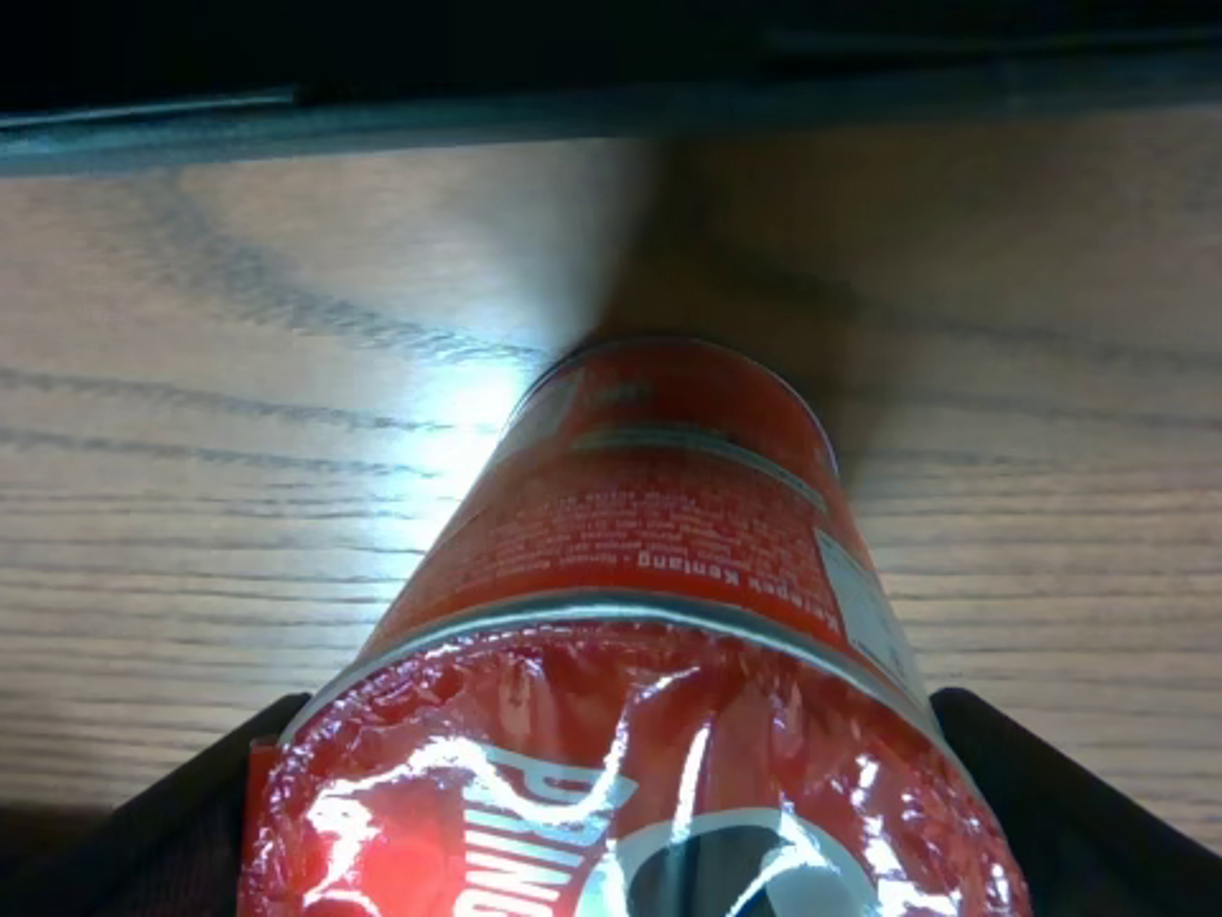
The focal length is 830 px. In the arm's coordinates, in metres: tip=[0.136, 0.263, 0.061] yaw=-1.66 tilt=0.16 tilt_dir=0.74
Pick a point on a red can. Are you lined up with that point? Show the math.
Red can: pixel (622, 734)
Going straight down, the gripper lands at: (656, 510)
Offset right in the picture ≈ 0.003 m
Offset up in the picture ≈ 0.021 m (measured parallel to the ground, though from here the point appears below the landing spot)
Picture right, in the arm's axes = (cos(yaw), sin(yaw)) = (cos(-1.66), sin(-1.66)) = (-0.089, -0.996)
Picture up, in the arm's axes = (-sin(yaw), cos(yaw)) = (0.996, -0.089)
Move = offset right · picture right + offset up · picture up = 0.003 · (-0.089, -0.996) + 0.021 · (0.996, -0.089) = (0.021, -0.005) m
Target = tip + move = (0.136, 0.263) + (0.021, -0.005) = (0.157, 0.258) m
Length of the move = √(0.021² + (-0.005)²) = 0.022 m
Lined up (within 0.02 m)? 0.022 ≥ 0.02, so no
